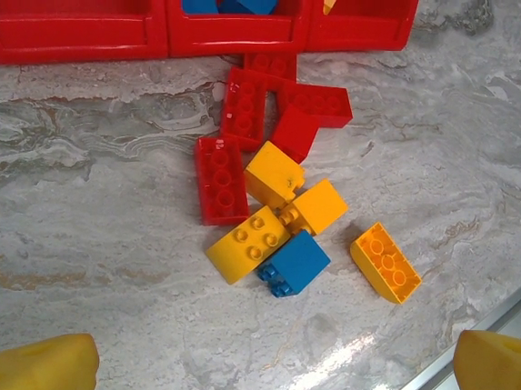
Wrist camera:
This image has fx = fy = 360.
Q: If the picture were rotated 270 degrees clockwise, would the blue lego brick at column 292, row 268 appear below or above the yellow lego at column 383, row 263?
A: below
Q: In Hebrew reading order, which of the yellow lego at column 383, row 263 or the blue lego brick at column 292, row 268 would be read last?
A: the blue lego brick
